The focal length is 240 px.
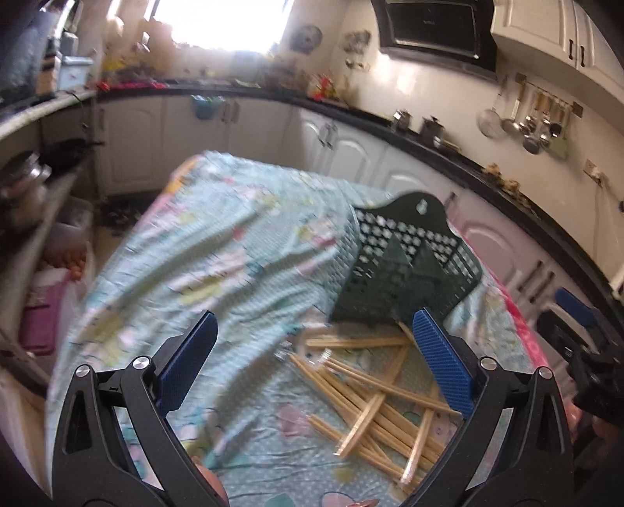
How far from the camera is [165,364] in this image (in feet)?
0.205

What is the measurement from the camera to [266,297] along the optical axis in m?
0.285

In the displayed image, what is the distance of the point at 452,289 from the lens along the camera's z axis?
0.838ft

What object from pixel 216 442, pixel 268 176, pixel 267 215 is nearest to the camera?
pixel 216 442

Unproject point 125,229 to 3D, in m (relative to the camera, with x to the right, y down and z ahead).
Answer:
(-1.010, -0.106, 1.019)

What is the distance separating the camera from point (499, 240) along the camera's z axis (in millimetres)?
610

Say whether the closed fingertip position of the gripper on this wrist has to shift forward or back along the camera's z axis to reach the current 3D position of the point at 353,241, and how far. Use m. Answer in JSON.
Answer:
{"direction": "forward", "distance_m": 0.110}

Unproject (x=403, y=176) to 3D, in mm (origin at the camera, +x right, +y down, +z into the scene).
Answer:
(370, -292, 888)

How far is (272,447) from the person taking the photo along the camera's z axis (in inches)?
5.89

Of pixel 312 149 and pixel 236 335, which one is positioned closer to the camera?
pixel 236 335

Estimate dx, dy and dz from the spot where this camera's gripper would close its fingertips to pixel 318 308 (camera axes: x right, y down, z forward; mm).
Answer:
(9, 39, 161)

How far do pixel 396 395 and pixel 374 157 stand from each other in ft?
3.207

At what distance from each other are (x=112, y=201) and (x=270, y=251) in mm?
1375

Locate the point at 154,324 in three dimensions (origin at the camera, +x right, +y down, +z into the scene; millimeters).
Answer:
(-167, 80, 207)

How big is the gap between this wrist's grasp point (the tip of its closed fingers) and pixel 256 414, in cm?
12.8

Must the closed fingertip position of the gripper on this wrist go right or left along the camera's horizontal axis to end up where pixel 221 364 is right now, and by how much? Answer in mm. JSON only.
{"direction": "left", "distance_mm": 85}

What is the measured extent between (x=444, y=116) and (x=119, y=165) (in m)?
1.932

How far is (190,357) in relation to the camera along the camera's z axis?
7.5cm

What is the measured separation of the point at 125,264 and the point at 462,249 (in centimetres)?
45.7

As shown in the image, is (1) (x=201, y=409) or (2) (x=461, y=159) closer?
(1) (x=201, y=409)

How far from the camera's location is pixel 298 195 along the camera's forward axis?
20.83 inches

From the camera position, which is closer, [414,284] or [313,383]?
[313,383]

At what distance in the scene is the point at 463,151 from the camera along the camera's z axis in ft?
3.561

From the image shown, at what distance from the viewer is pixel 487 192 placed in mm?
607

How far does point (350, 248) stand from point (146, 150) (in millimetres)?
1391

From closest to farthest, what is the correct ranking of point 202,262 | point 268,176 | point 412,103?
point 202,262
point 268,176
point 412,103

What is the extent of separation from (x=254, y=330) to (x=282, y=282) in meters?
0.085
